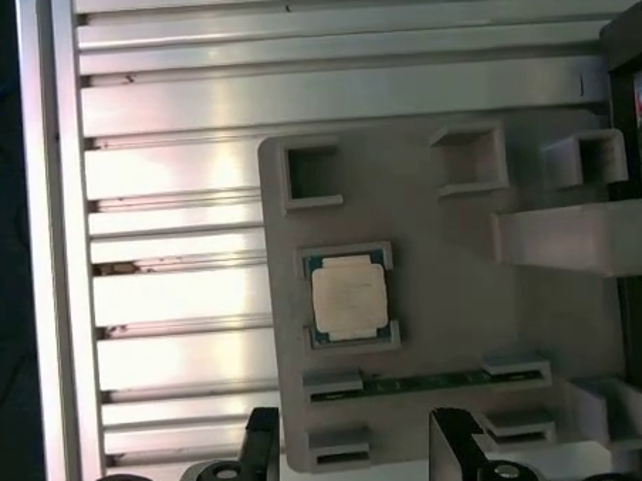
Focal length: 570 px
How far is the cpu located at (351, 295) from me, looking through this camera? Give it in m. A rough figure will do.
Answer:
0.33 m
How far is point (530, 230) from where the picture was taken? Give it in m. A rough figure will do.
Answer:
0.29 m
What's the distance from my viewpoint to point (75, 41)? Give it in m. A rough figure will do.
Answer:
0.35 m
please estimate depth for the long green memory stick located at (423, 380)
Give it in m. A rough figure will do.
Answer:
0.34 m
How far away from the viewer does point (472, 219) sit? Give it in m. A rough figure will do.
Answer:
0.35 m
